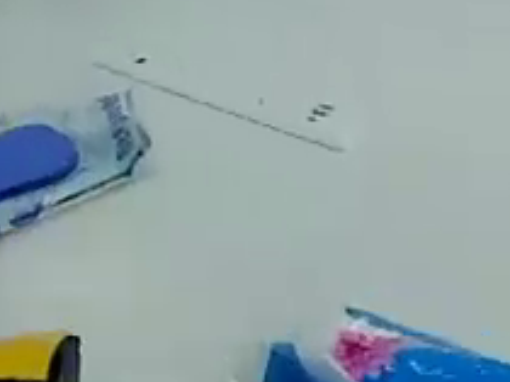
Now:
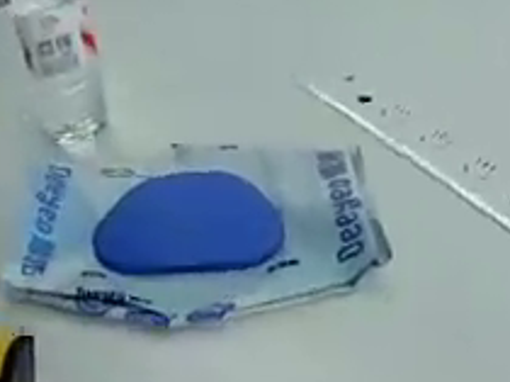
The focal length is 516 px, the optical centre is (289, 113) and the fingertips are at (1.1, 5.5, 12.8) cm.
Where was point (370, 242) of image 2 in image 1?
[136, 141]
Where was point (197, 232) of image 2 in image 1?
[14, 167]
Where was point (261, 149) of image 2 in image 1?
[59, 106]
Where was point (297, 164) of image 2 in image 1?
[87, 109]
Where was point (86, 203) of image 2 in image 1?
out of view
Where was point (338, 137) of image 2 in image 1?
[117, 87]
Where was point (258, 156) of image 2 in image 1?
[57, 110]
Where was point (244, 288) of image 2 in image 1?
[50, 193]
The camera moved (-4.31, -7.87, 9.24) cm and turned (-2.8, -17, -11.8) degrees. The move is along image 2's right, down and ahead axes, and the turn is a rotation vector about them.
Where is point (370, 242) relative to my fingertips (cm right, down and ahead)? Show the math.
Match in image 1: (136, 141)
Lens distortion: small
Corrected for the turn = (136, 141) rotated by (2.8, 17, 11.8) degrees = (293, 100)
Shift in y = 100 - 242 = -142 px
Pixels from centre = 100 - 113 = -13 px
Depth = (focal length * move down - pixels from centre * move ahead) / shift = (516 * (-7.87) - (-13) * 9.24) / (-142) = (-4060.92 - (-120.12)) / (-142) = -3940.8 / (-142) = 27.8 cm
Right of the camera ≈ 4.5 cm
Down from the camera ≈ 7.2 cm
From the fingertips = (right, down, depth) - fingertips = (4.5, 7.2, 27.8) - (1.1, 5.5, 12.8) = (3.4, 1.7, 15.0) cm
If I closed now, would that point be between the fingertips? no
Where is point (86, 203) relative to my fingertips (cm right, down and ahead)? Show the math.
Match in image 1: out of view, so can't triangulate
Depth by eye ≈ 30.6 cm
Right of the camera ≈ -12.9 cm
Down from the camera ≈ 5.7 cm
From the fingertips = (right, down, depth) - fingertips = (-12.9, 5.7, 30.6) - (1.1, 5.5, 12.8) = (-14.0, 0.2, 17.8) cm
If I closed now, would that point be between the fingertips? no
